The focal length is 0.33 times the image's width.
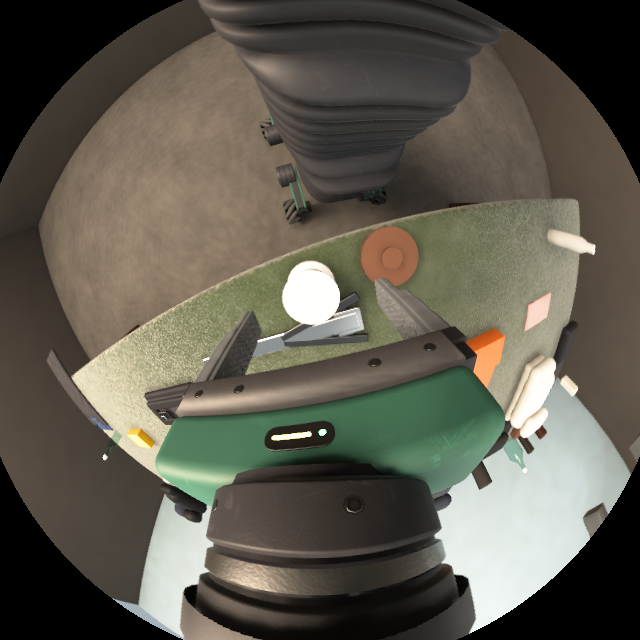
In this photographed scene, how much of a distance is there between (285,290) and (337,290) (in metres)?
0.068

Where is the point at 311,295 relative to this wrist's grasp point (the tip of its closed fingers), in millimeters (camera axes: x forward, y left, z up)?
(89, 7, 20)

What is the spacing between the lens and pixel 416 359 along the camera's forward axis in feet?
0.207

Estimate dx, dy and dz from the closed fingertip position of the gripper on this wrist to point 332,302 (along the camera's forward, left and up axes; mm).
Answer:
(94, -21, 12)

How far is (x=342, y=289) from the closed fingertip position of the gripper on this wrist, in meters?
0.171

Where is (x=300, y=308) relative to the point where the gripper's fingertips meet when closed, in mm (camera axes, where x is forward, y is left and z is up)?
(96, 22, 4)

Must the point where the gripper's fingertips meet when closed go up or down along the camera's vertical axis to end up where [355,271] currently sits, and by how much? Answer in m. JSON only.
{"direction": "up", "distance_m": 0.068}

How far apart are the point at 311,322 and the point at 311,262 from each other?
9.5 cm

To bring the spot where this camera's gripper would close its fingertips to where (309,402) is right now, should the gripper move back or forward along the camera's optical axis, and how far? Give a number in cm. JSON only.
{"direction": "back", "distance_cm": 12.4}

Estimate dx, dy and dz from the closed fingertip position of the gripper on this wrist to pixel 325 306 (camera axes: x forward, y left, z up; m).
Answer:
(0.096, -0.011, 0.006)

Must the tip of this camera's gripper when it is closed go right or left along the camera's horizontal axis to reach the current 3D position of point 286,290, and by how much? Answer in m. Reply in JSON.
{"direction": "left", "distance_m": 0.040}

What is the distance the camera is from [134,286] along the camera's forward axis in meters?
1.033

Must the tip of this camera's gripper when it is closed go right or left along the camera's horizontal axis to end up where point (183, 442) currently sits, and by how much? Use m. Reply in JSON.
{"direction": "left", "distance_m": 0.041}

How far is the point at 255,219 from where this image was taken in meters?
0.935

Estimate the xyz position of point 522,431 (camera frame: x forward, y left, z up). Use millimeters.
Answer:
(459, -794, -437)

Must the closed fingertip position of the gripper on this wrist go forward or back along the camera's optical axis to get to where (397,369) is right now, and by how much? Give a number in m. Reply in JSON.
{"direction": "back", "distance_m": 0.123}

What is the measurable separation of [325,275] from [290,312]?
69mm

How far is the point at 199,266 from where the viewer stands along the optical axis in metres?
1.022

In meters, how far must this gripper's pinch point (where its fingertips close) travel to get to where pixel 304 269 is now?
0.145

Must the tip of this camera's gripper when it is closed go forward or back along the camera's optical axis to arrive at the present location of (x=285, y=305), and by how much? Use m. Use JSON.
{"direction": "forward", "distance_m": 0.094}
